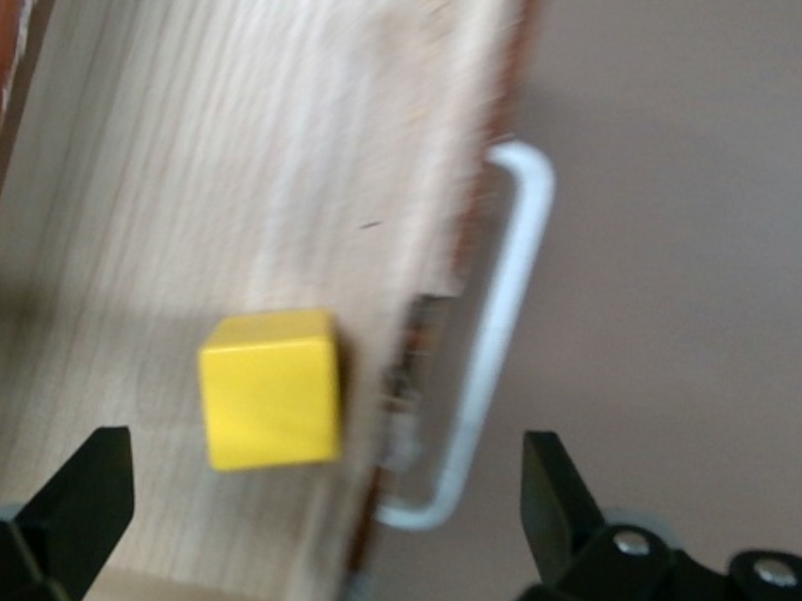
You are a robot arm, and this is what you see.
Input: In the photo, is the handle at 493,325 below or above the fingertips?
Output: Above.
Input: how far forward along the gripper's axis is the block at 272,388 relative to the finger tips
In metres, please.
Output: ~0.083 m.
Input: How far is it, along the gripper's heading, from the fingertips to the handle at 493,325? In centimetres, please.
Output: ~12.9 cm.
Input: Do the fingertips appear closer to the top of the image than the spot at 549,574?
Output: Yes.
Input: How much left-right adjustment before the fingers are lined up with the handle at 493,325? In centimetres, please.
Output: Right: 6.3 cm.
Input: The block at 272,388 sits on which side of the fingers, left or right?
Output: Left.
